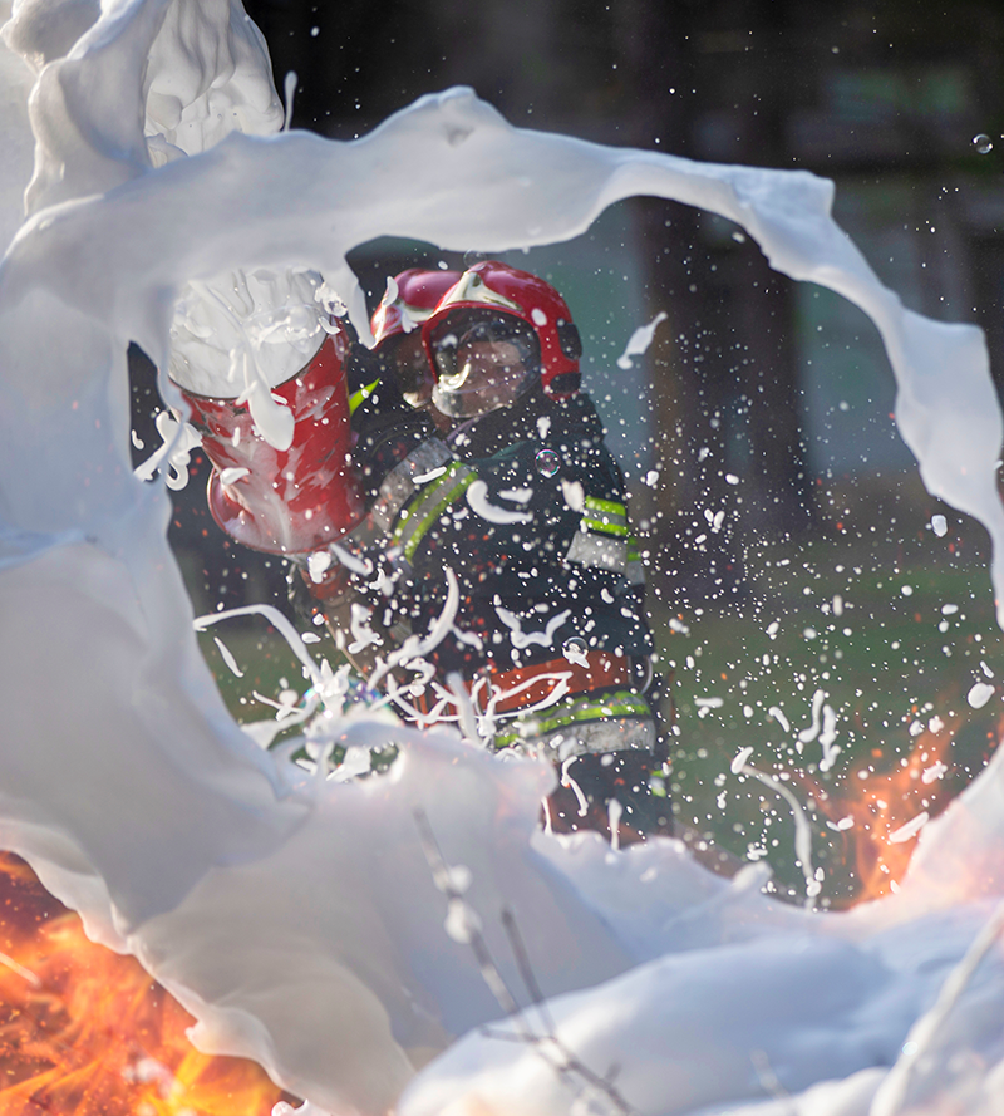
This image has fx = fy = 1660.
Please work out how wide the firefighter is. 1.5 ft.
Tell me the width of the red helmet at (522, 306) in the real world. 0.8 ft.
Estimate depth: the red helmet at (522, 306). 8.9 ft.
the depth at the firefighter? 9.5 ft.
